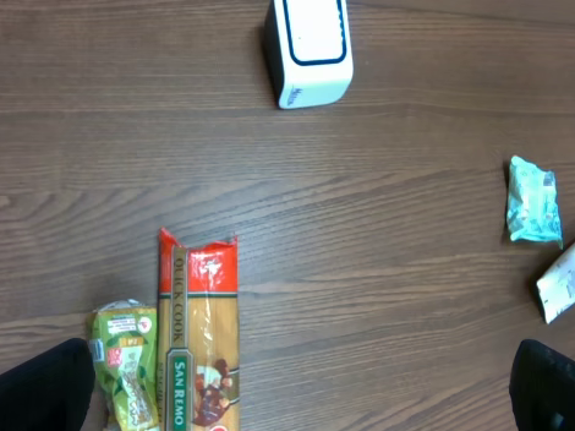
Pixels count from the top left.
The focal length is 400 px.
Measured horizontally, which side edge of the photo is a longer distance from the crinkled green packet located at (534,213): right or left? left
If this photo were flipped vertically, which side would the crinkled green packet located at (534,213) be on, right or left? right
